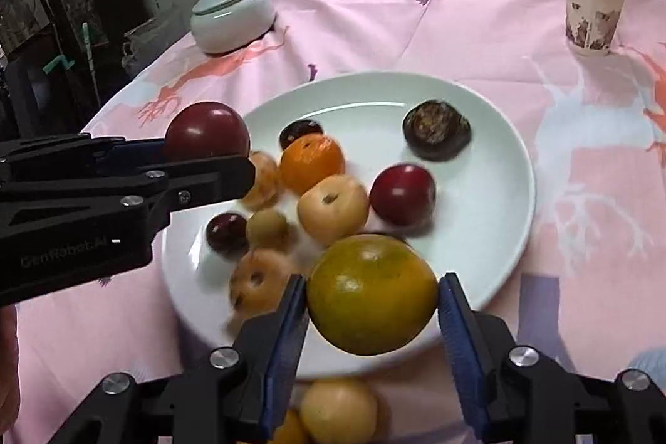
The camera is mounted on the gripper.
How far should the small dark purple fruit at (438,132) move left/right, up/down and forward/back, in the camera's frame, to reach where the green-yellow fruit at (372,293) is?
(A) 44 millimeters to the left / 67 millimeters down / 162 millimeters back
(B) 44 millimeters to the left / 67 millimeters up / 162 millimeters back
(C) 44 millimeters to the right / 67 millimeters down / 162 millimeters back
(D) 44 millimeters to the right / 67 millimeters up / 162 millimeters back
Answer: A
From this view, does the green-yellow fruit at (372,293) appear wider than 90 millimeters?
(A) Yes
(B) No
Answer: B
